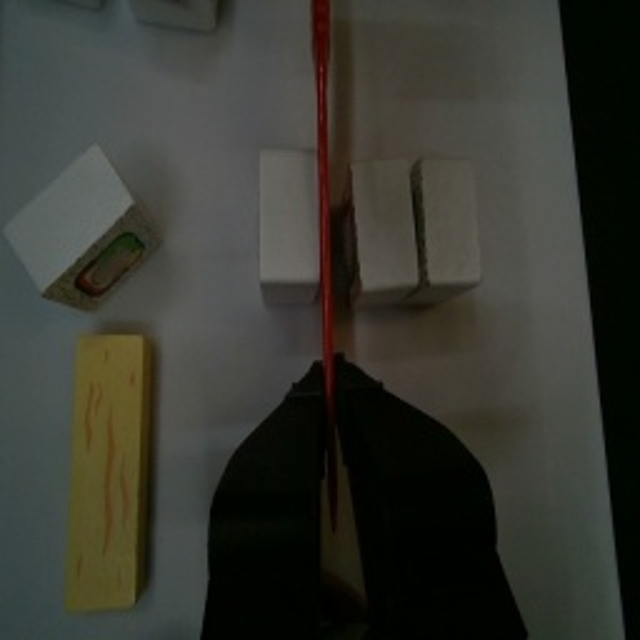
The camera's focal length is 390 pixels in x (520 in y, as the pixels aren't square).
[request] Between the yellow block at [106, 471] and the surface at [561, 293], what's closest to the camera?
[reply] The yellow block at [106, 471]
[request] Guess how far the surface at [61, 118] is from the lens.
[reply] 16.0 cm
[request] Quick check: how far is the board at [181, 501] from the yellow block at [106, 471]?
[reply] 3.0 cm
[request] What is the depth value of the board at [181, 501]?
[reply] 15.8 cm
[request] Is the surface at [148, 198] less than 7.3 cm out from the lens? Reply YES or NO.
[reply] NO
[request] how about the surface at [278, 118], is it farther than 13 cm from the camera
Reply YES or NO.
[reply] YES
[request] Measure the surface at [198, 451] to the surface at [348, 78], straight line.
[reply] 13.8 cm
